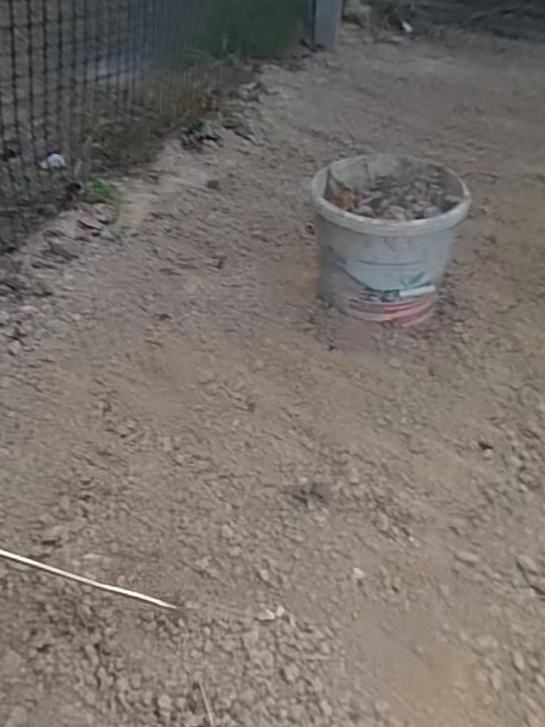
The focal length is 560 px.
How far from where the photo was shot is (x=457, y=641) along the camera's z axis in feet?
1.936

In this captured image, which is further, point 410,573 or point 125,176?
point 125,176

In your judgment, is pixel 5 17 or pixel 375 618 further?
pixel 5 17

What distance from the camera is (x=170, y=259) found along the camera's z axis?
121.7 cm

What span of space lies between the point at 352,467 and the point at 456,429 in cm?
18.4

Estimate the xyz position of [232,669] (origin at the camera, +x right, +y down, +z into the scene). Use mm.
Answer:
(-41, 311, 570)

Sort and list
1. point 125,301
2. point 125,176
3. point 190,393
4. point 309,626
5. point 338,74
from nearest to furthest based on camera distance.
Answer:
1. point 309,626
2. point 190,393
3. point 125,301
4. point 125,176
5. point 338,74

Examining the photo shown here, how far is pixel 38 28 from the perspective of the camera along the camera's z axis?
96.3 cm

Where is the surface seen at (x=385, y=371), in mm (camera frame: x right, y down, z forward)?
(185, 12, 918)

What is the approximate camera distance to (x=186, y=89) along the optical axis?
1.689 metres

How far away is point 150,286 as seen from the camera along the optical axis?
42.88 inches

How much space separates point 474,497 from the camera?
734 millimetres

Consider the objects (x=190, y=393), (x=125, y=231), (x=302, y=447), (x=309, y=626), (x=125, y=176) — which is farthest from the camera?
(x=125, y=176)

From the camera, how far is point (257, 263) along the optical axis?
1.194 m

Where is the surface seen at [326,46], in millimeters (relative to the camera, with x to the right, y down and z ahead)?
(237, -1386, 2453)

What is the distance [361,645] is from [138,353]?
0.575m

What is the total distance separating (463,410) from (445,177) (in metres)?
0.394

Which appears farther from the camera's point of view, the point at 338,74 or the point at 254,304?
the point at 338,74

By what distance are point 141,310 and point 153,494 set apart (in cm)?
40.7

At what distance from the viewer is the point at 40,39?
1.024m

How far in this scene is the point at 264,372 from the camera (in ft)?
3.035

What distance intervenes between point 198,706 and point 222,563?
0.498ft

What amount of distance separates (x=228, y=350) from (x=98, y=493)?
335mm
